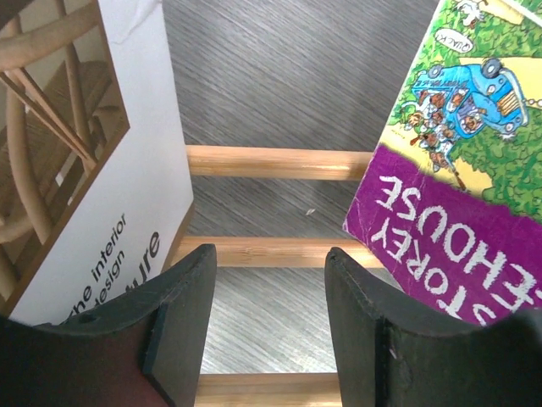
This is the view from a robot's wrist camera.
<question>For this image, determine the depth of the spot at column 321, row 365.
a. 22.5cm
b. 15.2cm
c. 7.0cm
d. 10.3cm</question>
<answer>a</answer>
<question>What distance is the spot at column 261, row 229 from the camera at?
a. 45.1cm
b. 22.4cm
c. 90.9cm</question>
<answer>b</answer>
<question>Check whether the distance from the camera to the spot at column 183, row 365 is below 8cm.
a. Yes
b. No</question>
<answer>b</answer>
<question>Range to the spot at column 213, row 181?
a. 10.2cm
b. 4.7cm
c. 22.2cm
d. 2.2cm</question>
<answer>c</answer>
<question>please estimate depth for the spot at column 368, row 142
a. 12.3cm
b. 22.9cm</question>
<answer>b</answer>
